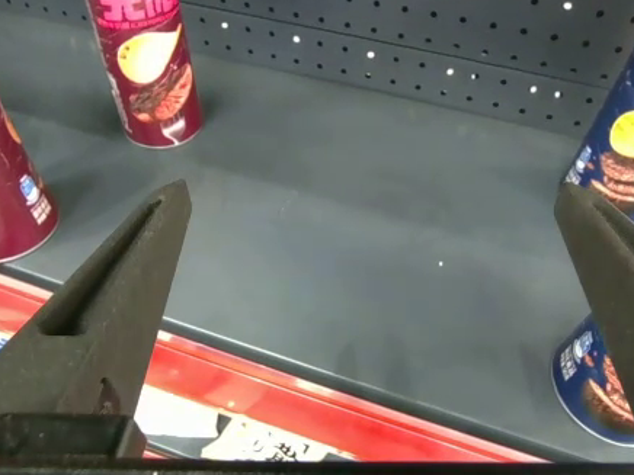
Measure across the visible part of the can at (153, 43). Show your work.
Actual size ≈ 5.7 cm
Edges: (102, 54), (184, 37)
Apparent size = sqrt((184 - 102)^2 + (54 - 37)^2) = 84 px
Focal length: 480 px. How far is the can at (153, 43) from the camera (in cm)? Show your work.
Depth = focal length * actual size / apparent size = 480 * 5.7 / 84 = 32.6 cm
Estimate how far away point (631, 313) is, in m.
0.094
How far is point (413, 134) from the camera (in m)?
0.425
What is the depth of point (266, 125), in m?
0.424
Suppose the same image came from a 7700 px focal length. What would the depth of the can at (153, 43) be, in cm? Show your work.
Depth = focal length * actual size / apparent size = 7700 * 5.7 / 84 = 522.5 cm
